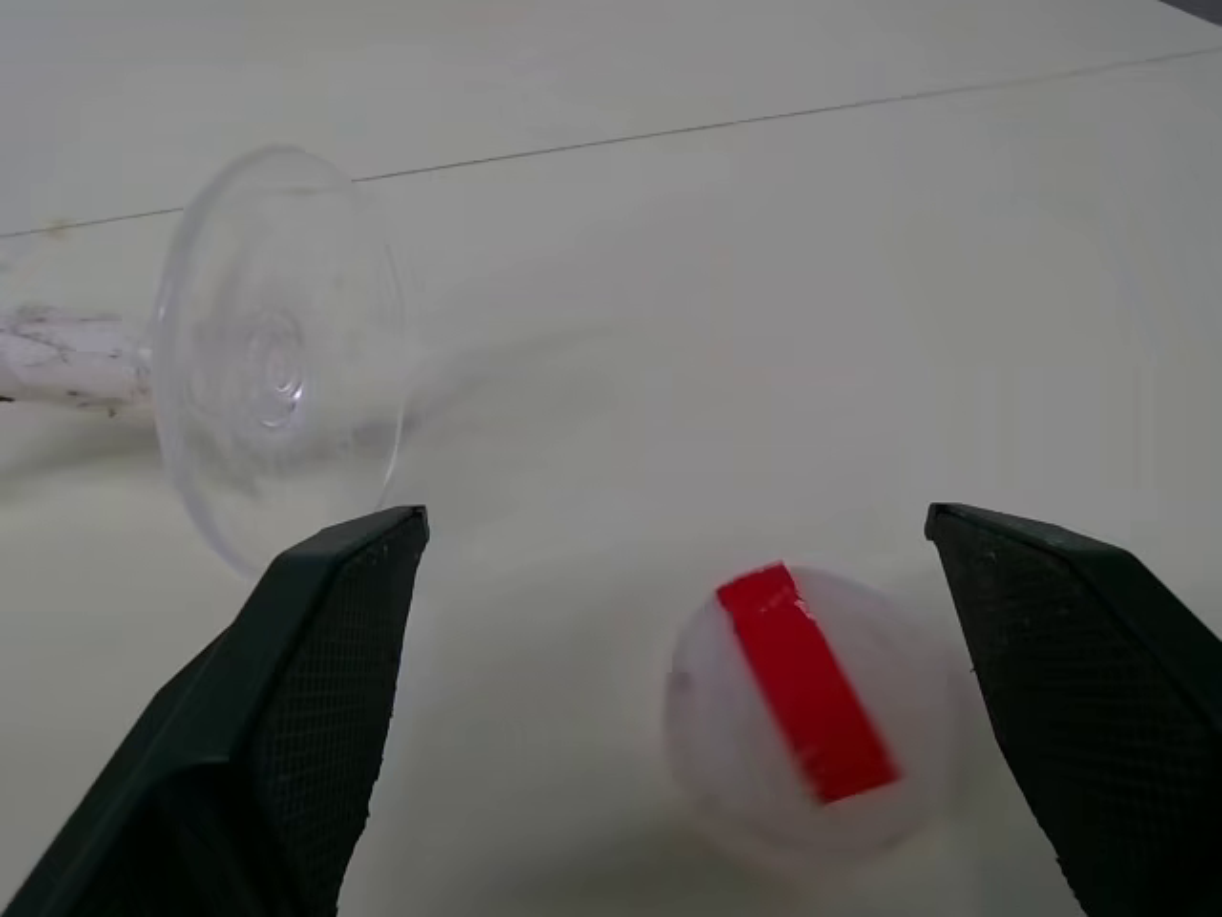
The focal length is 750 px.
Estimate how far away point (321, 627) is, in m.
0.068
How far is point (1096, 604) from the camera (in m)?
0.069
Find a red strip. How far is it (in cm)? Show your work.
Location: (810, 703)
Edge pixels: (765, 704), (841, 667)
Size in pixels = √((841 - 765)² + (704 - 667)²) = 85 px
Real size ≈ 1.1 cm
Distance = focal length · real size / size in pixels = 750 · 1.1 / 85 = 9.7 cm
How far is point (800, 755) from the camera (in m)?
0.097
